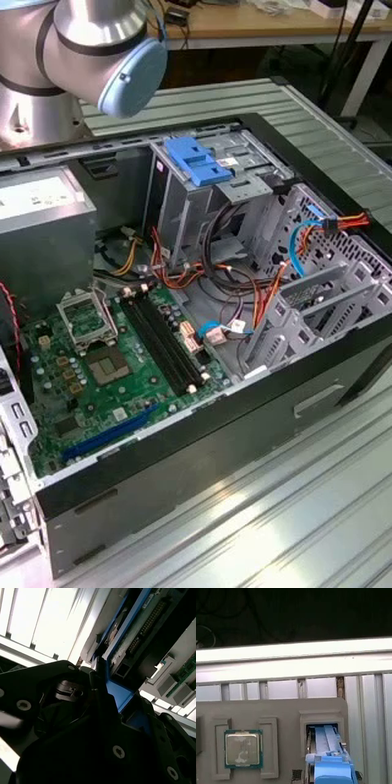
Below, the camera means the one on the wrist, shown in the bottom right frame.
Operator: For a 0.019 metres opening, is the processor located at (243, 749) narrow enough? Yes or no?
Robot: no
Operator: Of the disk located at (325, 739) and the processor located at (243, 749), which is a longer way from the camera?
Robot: the processor
